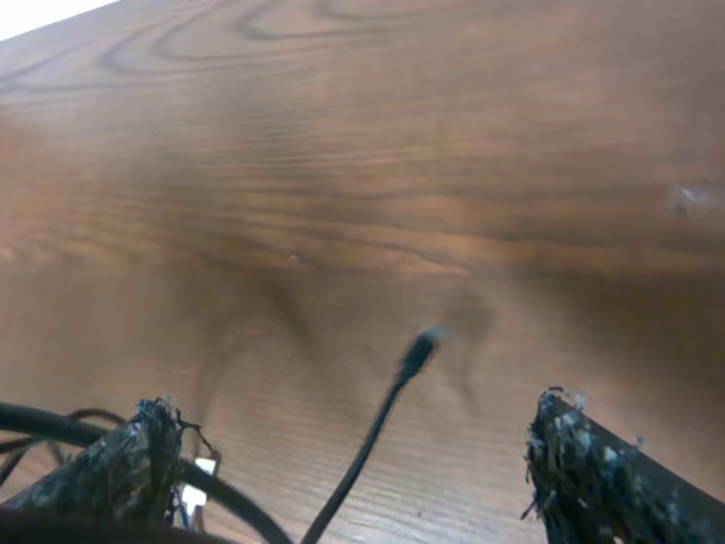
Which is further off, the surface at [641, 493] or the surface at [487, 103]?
the surface at [487, 103]
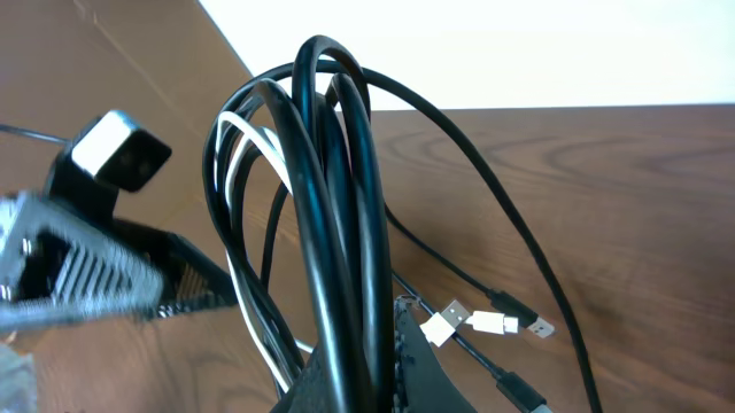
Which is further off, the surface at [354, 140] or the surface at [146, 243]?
the surface at [146, 243]
